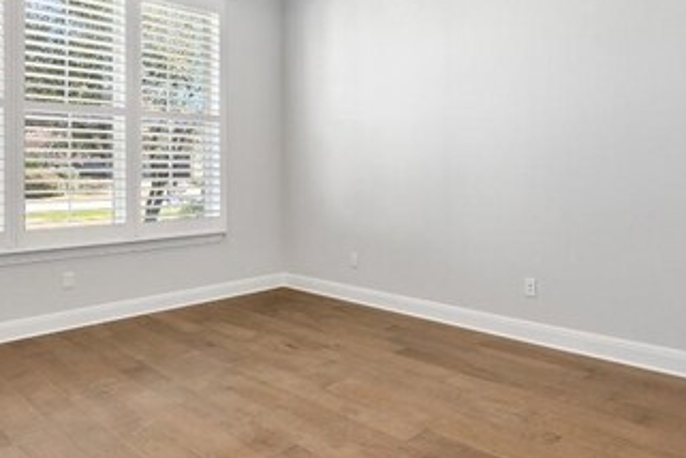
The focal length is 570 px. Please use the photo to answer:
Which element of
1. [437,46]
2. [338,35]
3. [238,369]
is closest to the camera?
[238,369]

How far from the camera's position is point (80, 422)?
2741 millimetres

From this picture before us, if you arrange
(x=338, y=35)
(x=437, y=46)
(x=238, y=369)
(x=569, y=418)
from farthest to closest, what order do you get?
(x=338, y=35) > (x=437, y=46) > (x=238, y=369) > (x=569, y=418)

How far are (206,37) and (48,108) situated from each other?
144 centimetres

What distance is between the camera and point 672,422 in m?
2.47

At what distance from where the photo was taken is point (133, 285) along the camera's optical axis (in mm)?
4596

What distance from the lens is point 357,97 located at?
4700 millimetres

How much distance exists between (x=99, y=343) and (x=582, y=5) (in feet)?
12.1

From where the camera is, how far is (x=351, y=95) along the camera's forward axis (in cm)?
476

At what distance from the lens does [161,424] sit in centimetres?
269

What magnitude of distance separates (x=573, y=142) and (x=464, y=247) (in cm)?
109

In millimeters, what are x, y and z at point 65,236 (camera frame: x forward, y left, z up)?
(4206, 1926, -22)

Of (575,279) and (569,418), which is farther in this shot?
(575,279)

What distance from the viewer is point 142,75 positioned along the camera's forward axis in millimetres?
4513

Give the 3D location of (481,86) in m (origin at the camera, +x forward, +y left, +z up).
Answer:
(3.77, -0.97, 0.99)

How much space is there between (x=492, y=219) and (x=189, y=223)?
252cm

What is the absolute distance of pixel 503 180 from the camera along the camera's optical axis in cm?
371

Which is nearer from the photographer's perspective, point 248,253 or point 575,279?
point 575,279

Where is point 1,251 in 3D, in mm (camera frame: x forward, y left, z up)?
(3941, 2197, -115)

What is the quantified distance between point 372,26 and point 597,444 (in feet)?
11.3

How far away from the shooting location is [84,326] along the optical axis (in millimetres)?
4292

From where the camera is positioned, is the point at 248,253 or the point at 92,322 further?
the point at 248,253

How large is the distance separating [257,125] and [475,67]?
2268 millimetres
